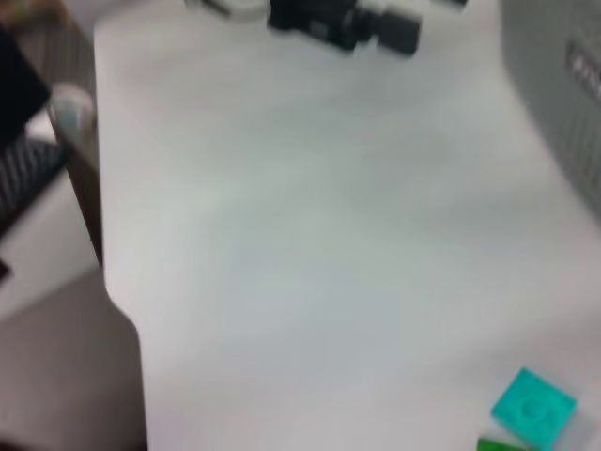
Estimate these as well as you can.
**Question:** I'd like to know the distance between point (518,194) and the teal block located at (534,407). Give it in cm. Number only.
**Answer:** 14.8

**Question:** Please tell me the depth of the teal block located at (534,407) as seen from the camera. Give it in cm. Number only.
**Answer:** 30.6

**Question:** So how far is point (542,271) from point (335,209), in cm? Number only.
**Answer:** 14.9

